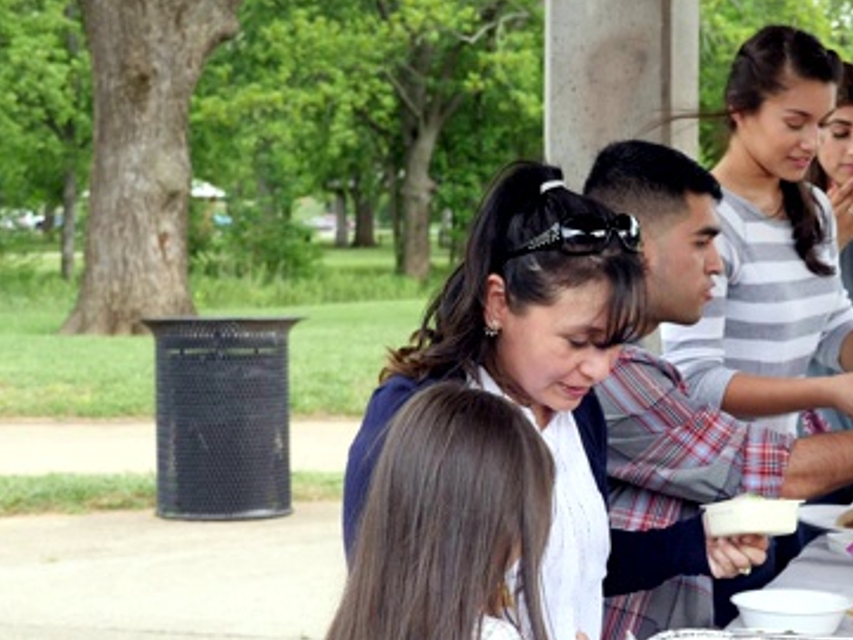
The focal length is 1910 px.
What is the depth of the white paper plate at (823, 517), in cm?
455.5
